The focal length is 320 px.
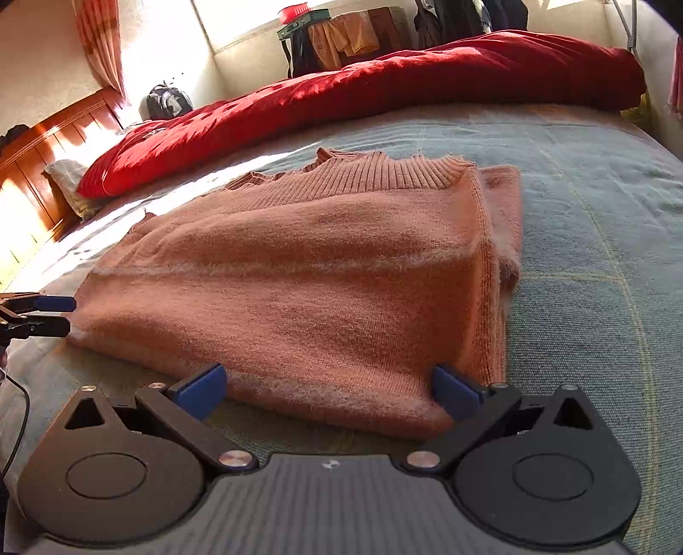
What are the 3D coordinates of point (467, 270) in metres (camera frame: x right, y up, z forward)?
(0.070, 0.013, 0.153)

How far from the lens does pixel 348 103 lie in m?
0.557

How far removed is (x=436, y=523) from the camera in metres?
0.040

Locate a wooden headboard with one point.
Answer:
[43, 170]

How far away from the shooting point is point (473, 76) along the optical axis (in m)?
0.453

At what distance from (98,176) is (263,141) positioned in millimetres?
814

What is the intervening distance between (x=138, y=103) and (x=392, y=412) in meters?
2.144

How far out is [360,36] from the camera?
1243mm

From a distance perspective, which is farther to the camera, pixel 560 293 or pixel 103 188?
pixel 103 188

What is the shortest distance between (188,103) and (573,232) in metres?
2.244

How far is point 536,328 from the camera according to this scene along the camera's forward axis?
146mm

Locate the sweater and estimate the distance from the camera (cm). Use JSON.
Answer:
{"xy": [321, 278], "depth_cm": 19.9}

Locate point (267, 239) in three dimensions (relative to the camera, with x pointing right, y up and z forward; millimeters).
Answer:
(-47, 41, 231)

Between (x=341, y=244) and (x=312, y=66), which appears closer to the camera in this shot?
(x=341, y=244)

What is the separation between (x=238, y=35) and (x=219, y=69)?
37.1cm

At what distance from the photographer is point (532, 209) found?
216 mm

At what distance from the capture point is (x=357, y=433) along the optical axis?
13.7 centimetres

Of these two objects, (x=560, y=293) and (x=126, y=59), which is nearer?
(x=560, y=293)

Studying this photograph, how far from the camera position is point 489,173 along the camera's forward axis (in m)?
0.239
